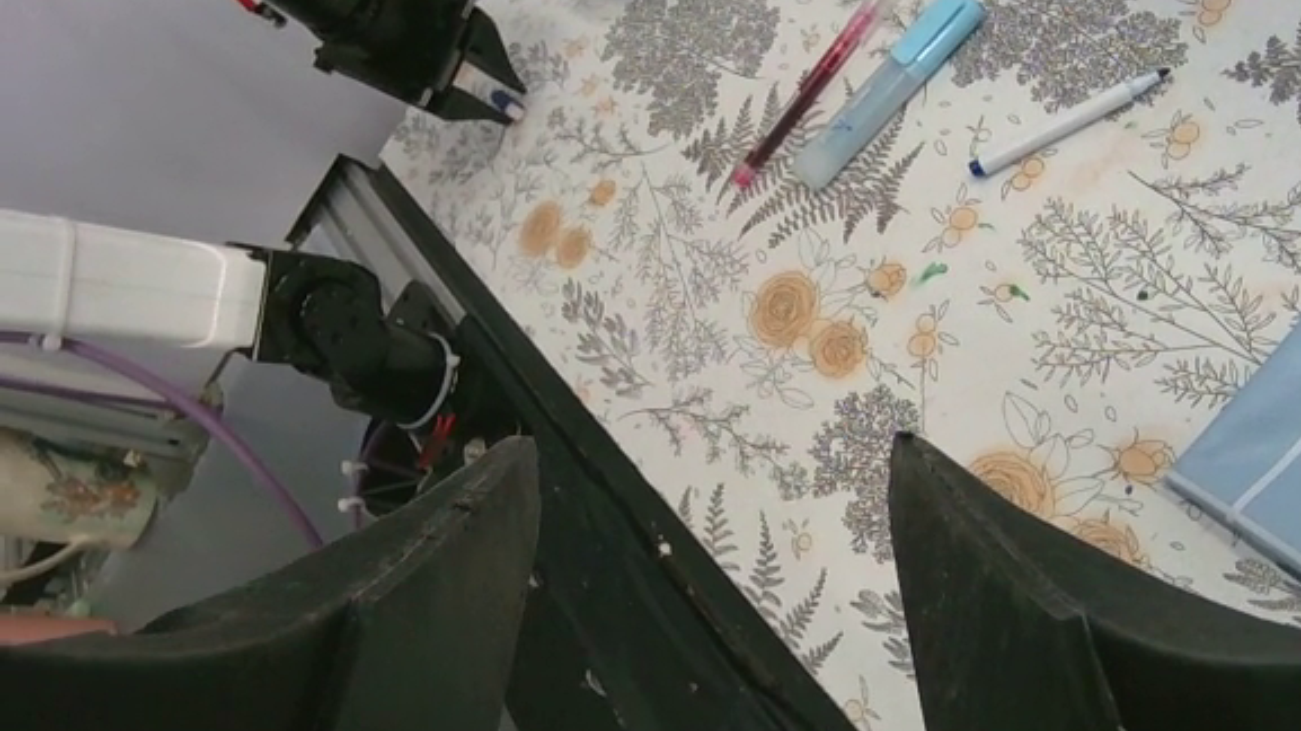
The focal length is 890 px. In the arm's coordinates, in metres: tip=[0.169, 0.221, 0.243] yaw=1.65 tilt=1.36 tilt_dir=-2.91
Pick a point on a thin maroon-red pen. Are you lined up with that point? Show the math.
Thin maroon-red pen: at (880, 3)
Where the gripper would land, going straight down: (1097, 611)
Gap right in the picture ≈ -0.053 m
Gap up in the picture ≈ 0.309 m
Picture right, in the arm's axes = (cos(yaw), sin(yaw)) = (cos(1.65), sin(1.65)) = (-0.079, 0.997)
Picture up, in the arm's axes = (-sin(yaw), cos(yaw)) = (-0.997, -0.079)
Move = gap right × picture right + gap up × picture up = -0.053 × (-0.079, 0.997) + 0.309 × (-0.997, -0.079) = (-0.304, -0.077) m
Goal = tip + move = (0.169, 0.221) + (-0.304, -0.077) = (-0.135, 0.144) m
Distance to move = √((-0.304)² + (-0.077)²) = 0.314 m
Lined up (within 0.02 m)? 0.314 ≥ 0.02, so no
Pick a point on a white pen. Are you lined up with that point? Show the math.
White pen: at (1124, 93)
Where the gripper would land, going straight down: (1097, 611)
Gap right in the picture ≈ 0.049 m
Gap up in the picture ≈ 0.201 m
Picture right, in the arm's axes = (cos(yaw), sin(yaw)) = (cos(1.65), sin(1.65)) = (-0.079, 0.997)
Picture up, in the arm's axes = (-sin(yaw), cos(yaw)) = (-0.997, -0.079)
Move = gap right × picture right + gap up × picture up = 0.049 × (-0.079, 0.997) + 0.201 × (-0.997, -0.079) = (-0.204, 0.033) m
Goal = tip + move = (0.169, 0.221) + (-0.204, 0.033) = (-0.035, 0.254) m
Distance to move = √((-0.204)² + 0.033²) = 0.207 m
Lined up (within 0.02 m)? 0.207 ≥ 0.02, so no
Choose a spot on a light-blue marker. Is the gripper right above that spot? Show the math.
Light-blue marker: at (943, 25)
Where the gripper would land, going straight down: (1097, 611)
Gap right in the picture ≈ -0.018 m
Gap up in the picture ≈ 0.268 m
Picture right, in the arm's axes = (cos(yaw), sin(yaw)) = (cos(1.65), sin(1.65)) = (-0.079, 0.997)
Picture up, in the arm's axes = (-sin(yaw), cos(yaw)) = (-0.997, -0.079)
Move = gap right × picture right + gap up × picture up = -0.018 × (-0.079, 0.997) + 0.268 × (-0.997, -0.079) = (-0.266, -0.039) m
Goal = tip + move = (0.169, 0.221) + (-0.266, -0.039) = (-0.097, 0.182) m
Distance to move = √((-0.266)² + (-0.039)²) = 0.269 m
Lined up (within 0.02 m)? 0.269 ≥ 0.02, so no
